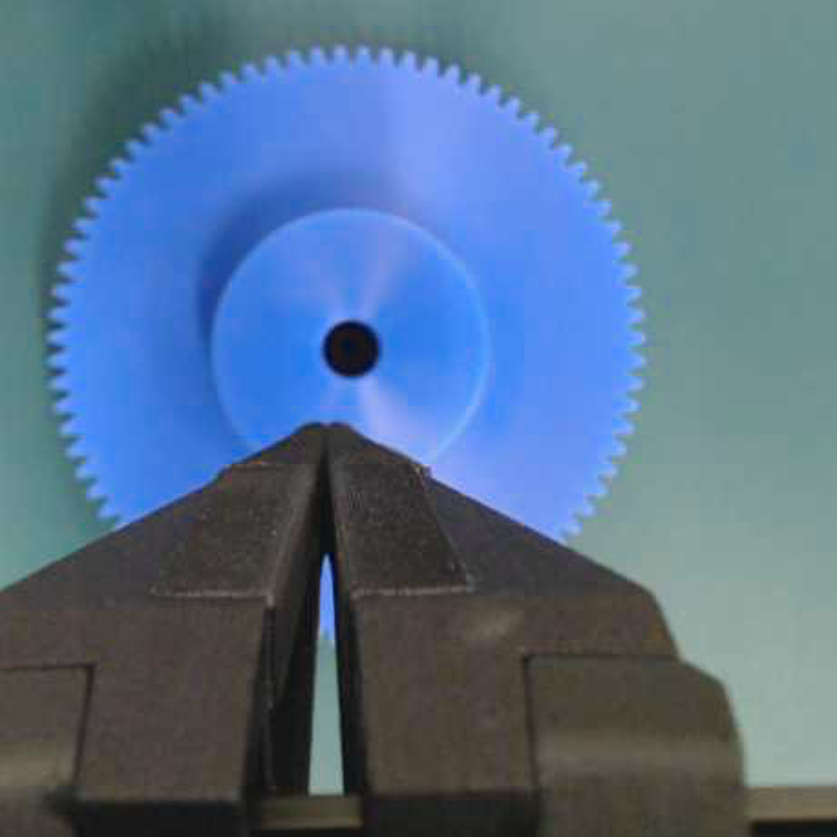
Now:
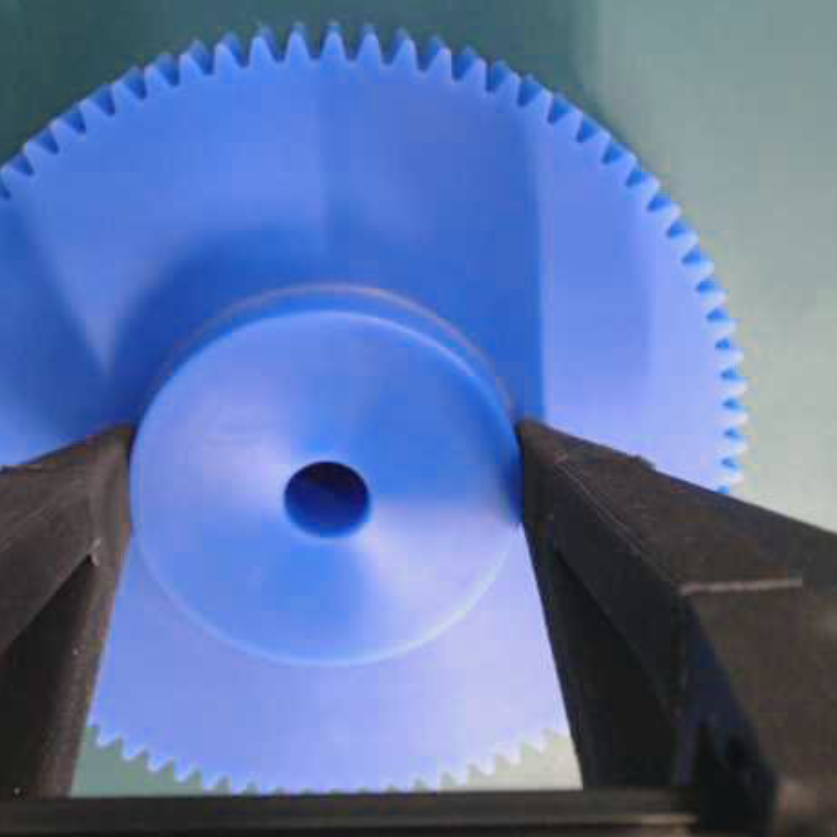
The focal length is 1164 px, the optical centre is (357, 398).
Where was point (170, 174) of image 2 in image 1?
[255, 127]
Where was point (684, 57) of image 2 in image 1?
[584, 89]
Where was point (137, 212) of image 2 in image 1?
[231, 151]
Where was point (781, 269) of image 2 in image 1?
[662, 234]
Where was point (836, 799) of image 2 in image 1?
on the gripper
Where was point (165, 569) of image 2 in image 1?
[236, 389]
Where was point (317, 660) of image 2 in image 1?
hidden
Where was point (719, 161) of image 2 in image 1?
[613, 158]
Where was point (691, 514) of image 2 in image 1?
on the gripper
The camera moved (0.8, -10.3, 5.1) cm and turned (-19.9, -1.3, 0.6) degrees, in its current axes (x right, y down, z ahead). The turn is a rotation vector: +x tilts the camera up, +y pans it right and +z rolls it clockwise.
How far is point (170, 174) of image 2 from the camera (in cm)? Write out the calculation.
Same point in image 1: (255, 127)
Lens distortion: small
Without the rotation = (255, 127) rotated by (19.9, 1.3, -0.6) degrees = (262, -356)
Shift in y = -356 - 174 = -530 px
Pixels from centre = -356 - 398 = -754 px
Depth = (focal length · move down - pixels from centre · move ahead) / shift = (1164 · (-10.3) - (-754) · 5.1) / (-530) = (-11989.2 - (-3845.4)) / (-530) = -8143.8 / (-530) = 15.4 cm
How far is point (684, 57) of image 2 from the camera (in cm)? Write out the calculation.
Same point in image 1: (584, 89)
Lens distortion: small
Without the rotation = (584, 89) rotated by (19.9, 1.3, -0.6) degrees = (649, -416)
Shift in y = -416 - 57 = -473 px
Pixels from centre = -416 - 398 = -814 px
Depth = (focal length · move down - pixels from centre · move ahead) / shift = (1164 · (-10.3) - (-814) · 5.1) / (-473) = (-11989.2 - (-4151.4)) / (-473) = -7837.8 / (-473) = 16.6 cm
